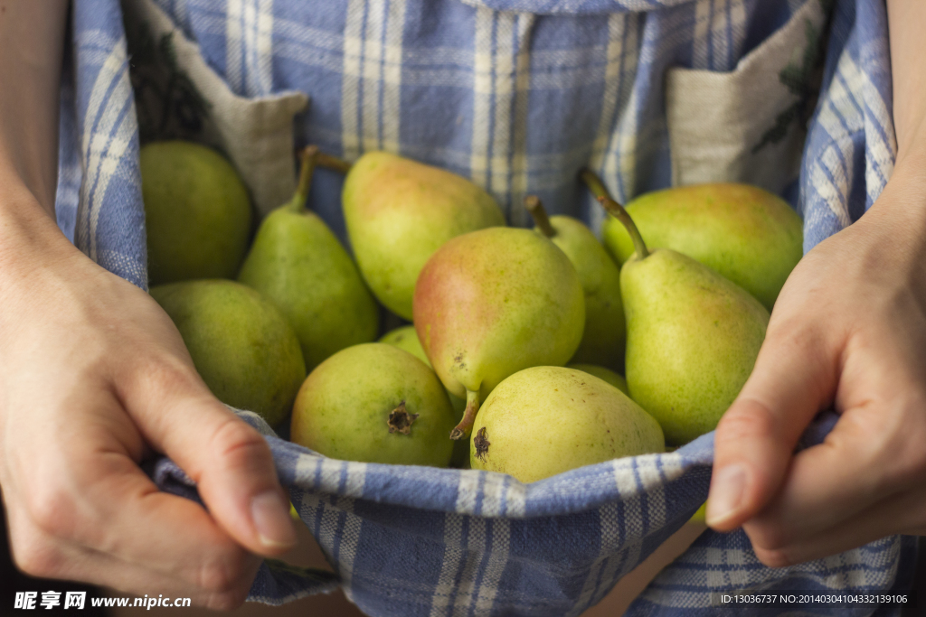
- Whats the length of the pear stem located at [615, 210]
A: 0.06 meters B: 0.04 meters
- B
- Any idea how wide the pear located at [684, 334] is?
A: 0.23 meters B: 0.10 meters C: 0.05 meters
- C
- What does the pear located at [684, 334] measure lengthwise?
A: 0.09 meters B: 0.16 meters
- A
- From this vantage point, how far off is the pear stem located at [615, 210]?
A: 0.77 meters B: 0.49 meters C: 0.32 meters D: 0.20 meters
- C
